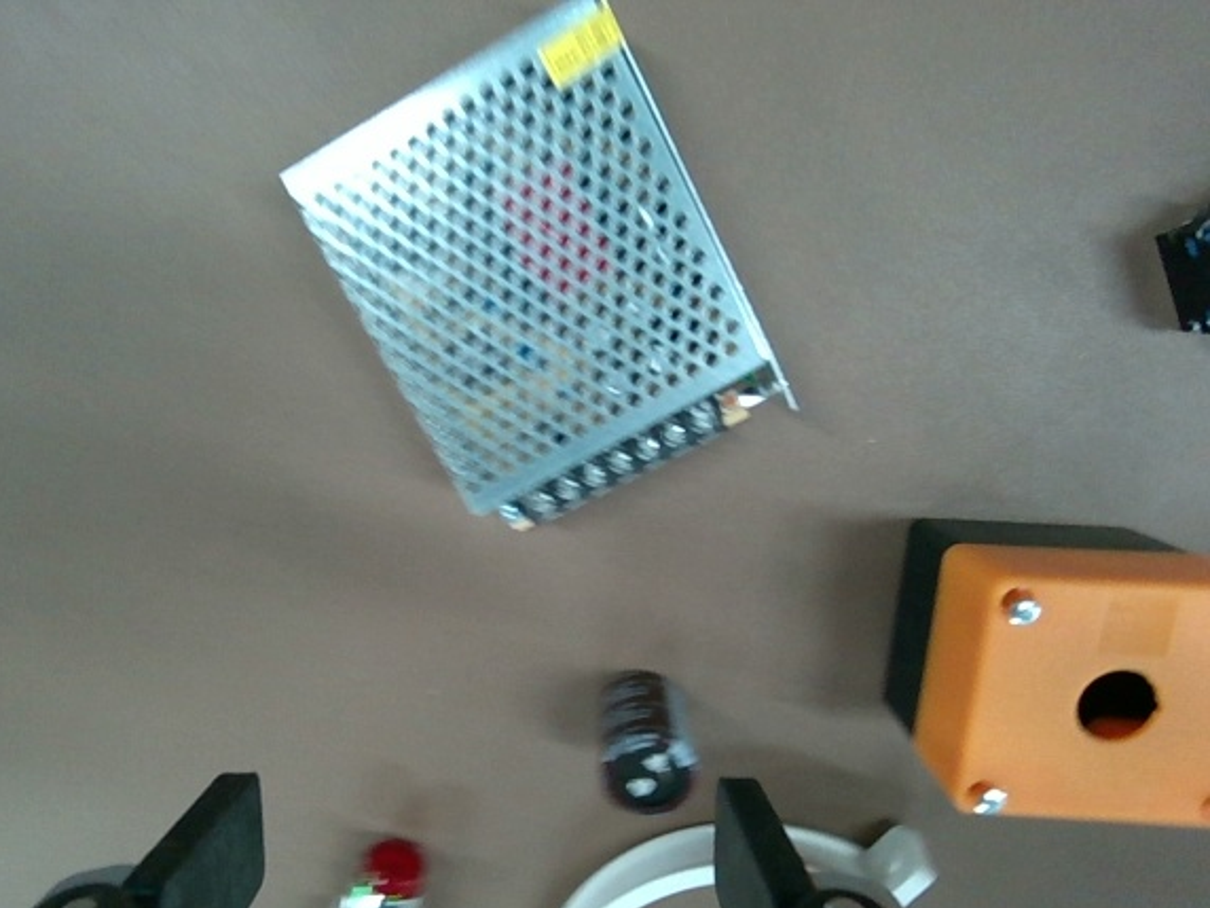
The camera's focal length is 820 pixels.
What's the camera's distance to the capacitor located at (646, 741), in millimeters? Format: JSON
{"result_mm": 253}
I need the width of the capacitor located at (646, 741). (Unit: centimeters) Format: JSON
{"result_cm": 2.8}
